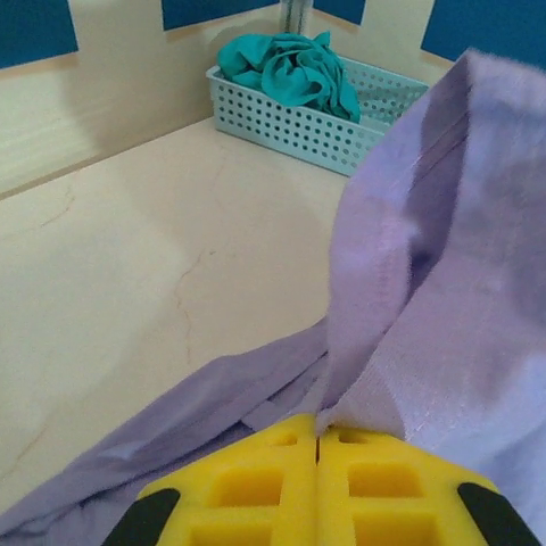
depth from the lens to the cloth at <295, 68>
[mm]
Around 599mm.
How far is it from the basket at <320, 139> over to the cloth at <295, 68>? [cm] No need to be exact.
roughly 10cm
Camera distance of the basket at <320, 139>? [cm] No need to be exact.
I'd estimate 61cm.
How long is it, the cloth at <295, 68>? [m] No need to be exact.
close to 0.18m
